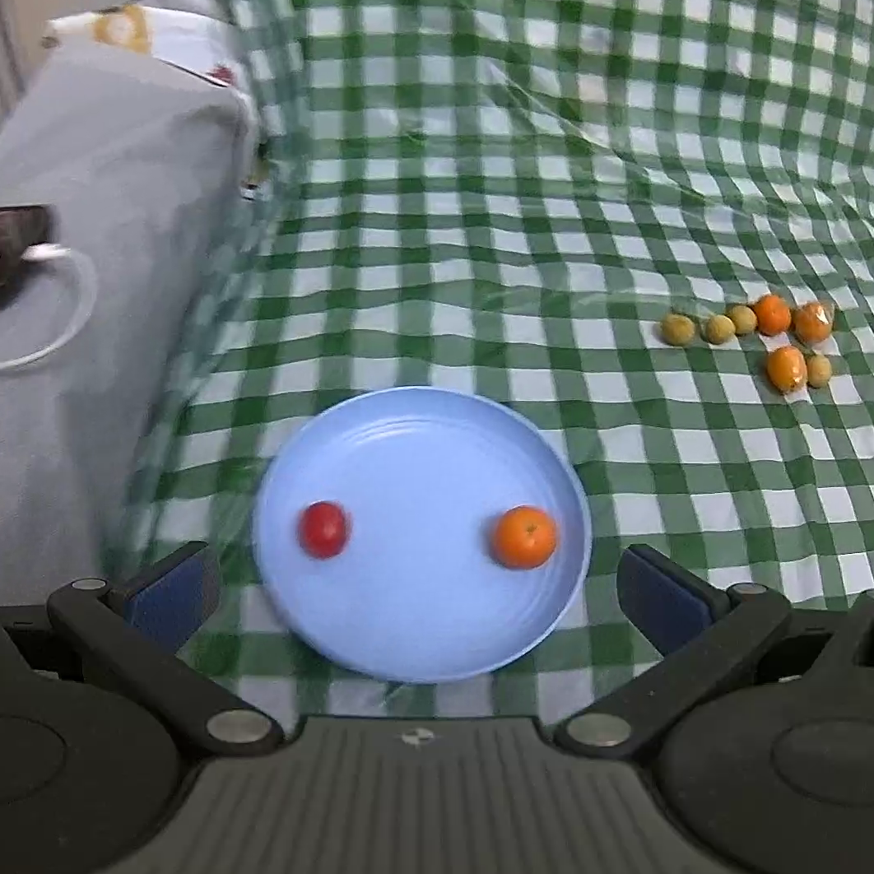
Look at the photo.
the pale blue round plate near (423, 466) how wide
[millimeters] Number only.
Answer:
198
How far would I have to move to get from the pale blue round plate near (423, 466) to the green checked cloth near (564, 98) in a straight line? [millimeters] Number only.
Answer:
451
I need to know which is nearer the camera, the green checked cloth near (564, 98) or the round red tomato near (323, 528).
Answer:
round red tomato
